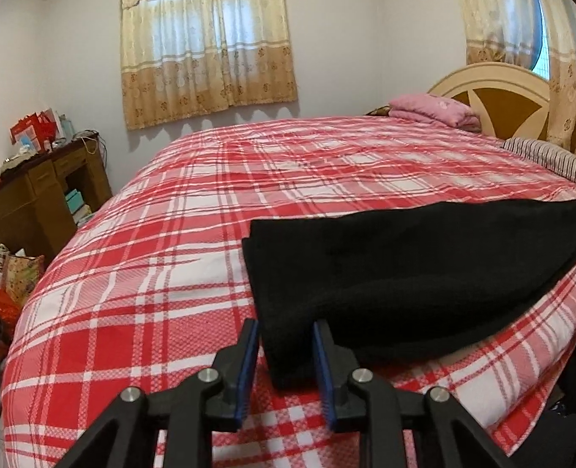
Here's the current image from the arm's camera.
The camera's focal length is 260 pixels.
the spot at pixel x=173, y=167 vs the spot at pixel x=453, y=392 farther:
The spot at pixel x=173, y=167
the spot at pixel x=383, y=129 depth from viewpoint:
984 millimeters
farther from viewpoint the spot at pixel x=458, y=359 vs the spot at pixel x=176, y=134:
The spot at pixel x=176, y=134
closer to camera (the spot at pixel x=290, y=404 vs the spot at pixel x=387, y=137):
The spot at pixel x=290, y=404
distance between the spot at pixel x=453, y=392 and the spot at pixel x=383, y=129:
1076 millimeters
